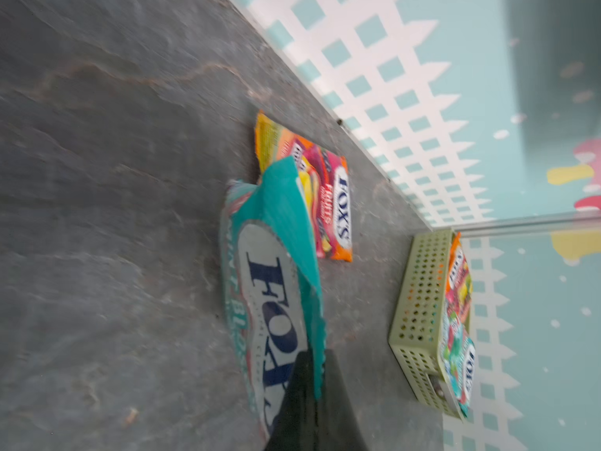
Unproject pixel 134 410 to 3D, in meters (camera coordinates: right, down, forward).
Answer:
(-0.103, 0.107, 0.172)

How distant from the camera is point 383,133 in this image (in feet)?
1.53

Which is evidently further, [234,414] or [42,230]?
[234,414]

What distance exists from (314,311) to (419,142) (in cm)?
47.7

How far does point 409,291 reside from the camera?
49.5 centimetres

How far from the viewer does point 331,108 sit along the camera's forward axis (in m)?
0.43

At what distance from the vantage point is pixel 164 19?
0.21 m

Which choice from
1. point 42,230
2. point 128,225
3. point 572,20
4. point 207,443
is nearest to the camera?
point 42,230

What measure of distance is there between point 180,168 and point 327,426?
19.5 cm

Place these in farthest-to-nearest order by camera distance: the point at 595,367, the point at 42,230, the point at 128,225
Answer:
the point at 595,367 → the point at 128,225 → the point at 42,230

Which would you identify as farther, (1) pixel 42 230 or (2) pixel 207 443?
(2) pixel 207 443

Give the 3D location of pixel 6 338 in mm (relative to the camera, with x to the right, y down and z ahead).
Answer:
(-142, 51, 136)

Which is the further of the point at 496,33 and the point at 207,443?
the point at 496,33

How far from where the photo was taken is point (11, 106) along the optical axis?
5.66 inches

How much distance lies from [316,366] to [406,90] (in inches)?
15.81

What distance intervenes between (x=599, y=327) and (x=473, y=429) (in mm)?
362

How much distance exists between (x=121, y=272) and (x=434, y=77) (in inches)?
16.25

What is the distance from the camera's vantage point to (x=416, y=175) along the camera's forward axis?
1.876 feet

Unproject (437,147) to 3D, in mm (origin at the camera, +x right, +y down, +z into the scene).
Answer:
(259, -138, 480)

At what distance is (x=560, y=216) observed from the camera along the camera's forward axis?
0.63 metres

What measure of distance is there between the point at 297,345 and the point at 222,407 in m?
0.16

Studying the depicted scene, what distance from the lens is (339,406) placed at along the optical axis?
67 millimetres

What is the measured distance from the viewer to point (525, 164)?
486mm
